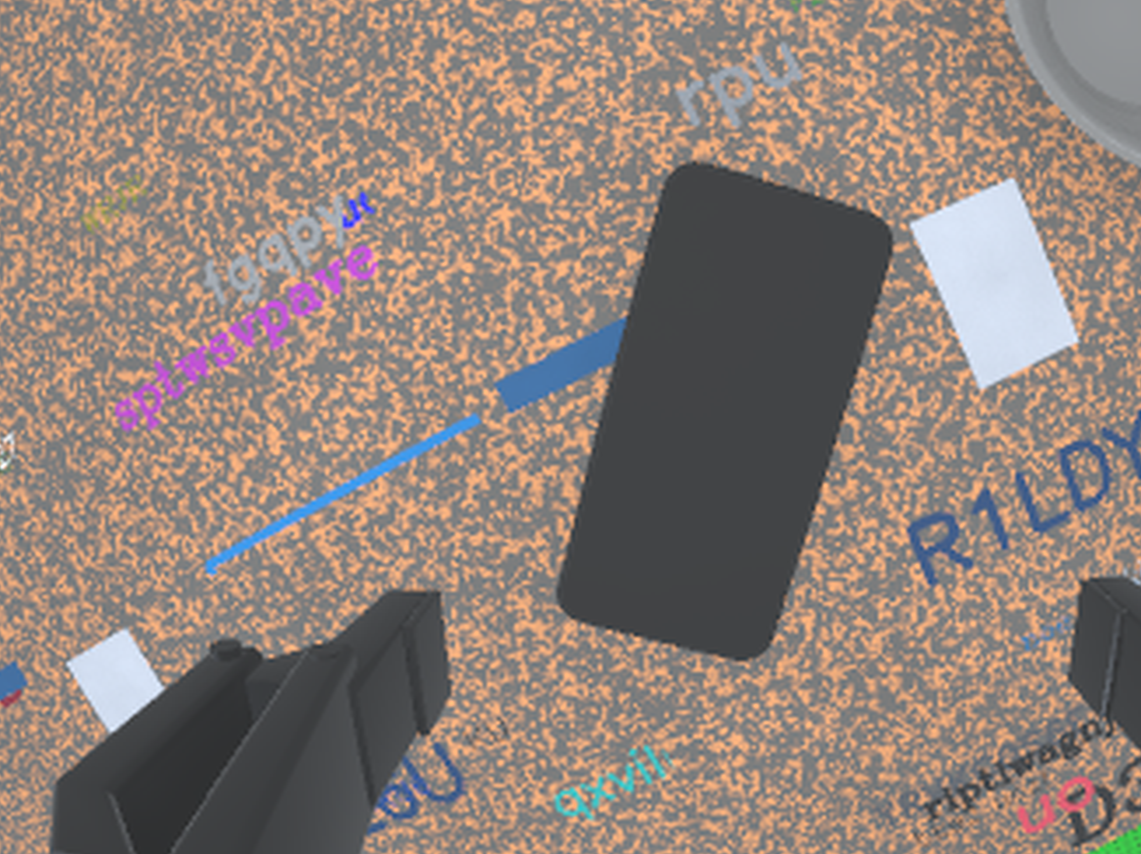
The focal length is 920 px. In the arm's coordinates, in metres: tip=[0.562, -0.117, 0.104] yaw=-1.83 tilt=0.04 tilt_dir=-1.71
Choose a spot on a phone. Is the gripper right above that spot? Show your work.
Phone: at (722, 411)
Spot straight below the gripper: (714, 450)
Error right in the image ≈ 0.003 m
Error up in the image ≈ 0.012 m
Image right, in the arm's axes = (cos(yaw), sin(yaw)) = (cos(-1.83), sin(-1.83)) = (-0.256, -0.967)
Image up, in the arm's axes = (-sin(yaw), cos(yaw)) = (0.967, -0.256)
Move = error right × image right + error up × image up = 0.003 × (-0.256, -0.967) + 0.012 × (0.967, -0.256) = (0.011, -0.006) m
Target = tip + move = (0.562, -0.117) + (0.011, -0.006) = (0.573, -0.123) m
Distance to move = √(0.011² + (-0.006)²) = 0.013 m
Lined up (within 0.02 m)? 0.013 < 0.02, so yes
